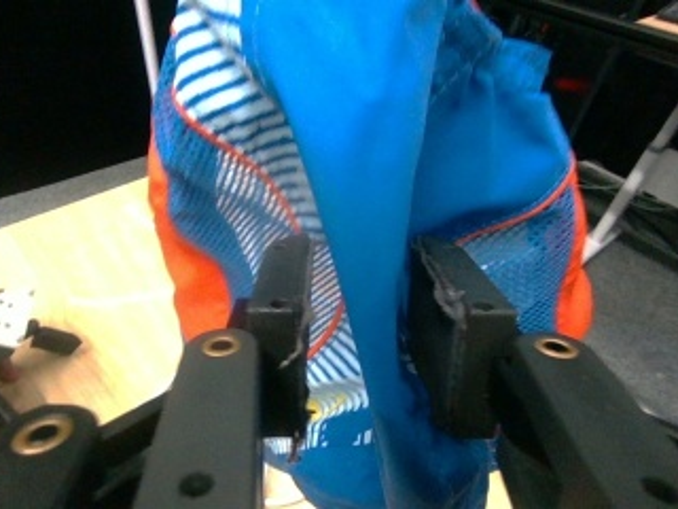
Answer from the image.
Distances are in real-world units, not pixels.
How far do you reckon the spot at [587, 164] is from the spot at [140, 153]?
Best guess: 184.9 cm.
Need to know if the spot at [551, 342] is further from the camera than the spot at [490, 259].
no
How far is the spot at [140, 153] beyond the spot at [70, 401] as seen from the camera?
About 114.6 cm.
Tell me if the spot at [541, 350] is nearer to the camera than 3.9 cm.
no
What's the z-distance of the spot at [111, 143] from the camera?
Its depth is about 147.3 cm.
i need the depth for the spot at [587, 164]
206.9 cm from the camera.
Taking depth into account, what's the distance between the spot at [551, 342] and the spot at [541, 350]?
roughly 0.4 cm
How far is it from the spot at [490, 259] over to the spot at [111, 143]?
I'd say 160.9 cm.
